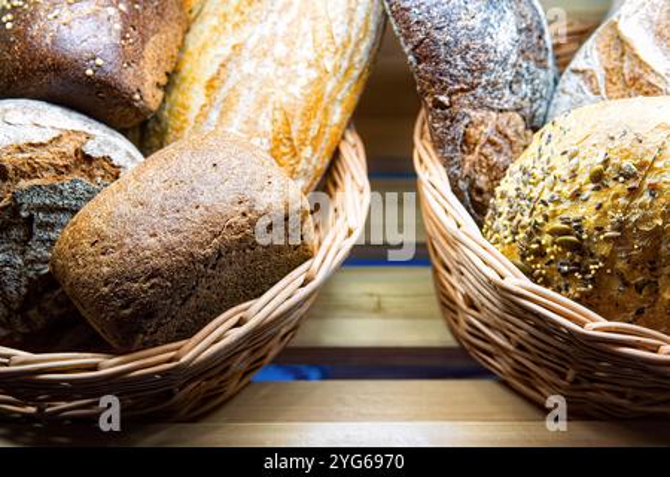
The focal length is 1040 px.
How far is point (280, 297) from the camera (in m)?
0.727
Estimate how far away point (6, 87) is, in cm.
84.1
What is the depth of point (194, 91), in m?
0.887
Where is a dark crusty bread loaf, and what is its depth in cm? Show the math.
Location: (182, 240)
Endpoints: (72, 297), (295, 184)
Size in the image = sqrt((295 - 72)^2 + (297 - 184)^2) = 250 px
True size ≈ 17.5 cm
Distance = focal length * true size / size in the image = 1040 * 17.5 / 250 = 72.8 cm
